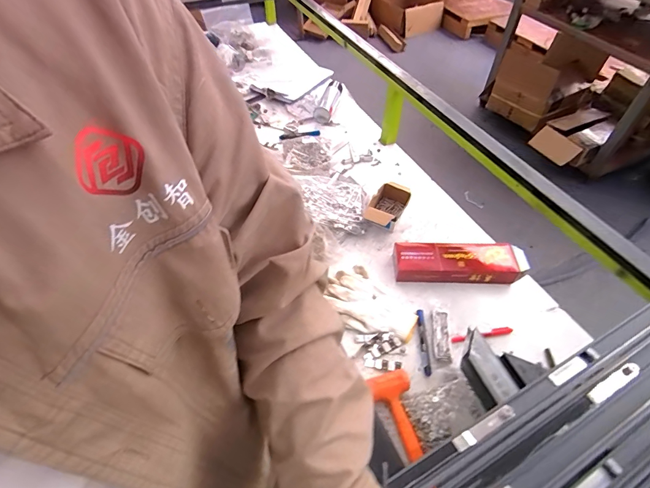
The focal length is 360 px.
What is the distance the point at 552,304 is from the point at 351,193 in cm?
57.3

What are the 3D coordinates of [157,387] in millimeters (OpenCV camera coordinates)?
(-106, 91, 231)

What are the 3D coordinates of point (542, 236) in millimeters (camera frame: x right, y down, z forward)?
(993, -35, 1661)

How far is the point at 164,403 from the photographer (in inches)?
9.35

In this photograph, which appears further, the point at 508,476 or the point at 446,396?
the point at 446,396

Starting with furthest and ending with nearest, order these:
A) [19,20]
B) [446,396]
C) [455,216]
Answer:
[455,216]
[446,396]
[19,20]

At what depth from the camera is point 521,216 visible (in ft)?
5.661

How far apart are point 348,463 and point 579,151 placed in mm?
2065

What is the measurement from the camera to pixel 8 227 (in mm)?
154

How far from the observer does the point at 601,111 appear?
6.590 ft

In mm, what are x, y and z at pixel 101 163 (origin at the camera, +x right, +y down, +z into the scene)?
(-110, -40, 180)

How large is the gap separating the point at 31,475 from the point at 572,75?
8.852 feet

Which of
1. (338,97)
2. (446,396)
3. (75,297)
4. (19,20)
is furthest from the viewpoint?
(338,97)

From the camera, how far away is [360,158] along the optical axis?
1202 mm

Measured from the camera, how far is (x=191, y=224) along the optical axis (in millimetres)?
210

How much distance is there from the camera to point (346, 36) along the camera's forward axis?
4.137ft

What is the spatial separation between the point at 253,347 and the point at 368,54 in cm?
111.5

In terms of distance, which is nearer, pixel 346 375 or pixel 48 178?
pixel 48 178

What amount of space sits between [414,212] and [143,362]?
3.023 ft

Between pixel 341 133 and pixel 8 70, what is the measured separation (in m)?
1.215

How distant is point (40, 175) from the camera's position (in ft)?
0.518

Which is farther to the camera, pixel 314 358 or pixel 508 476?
pixel 508 476

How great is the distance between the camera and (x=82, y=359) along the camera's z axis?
0.186 metres
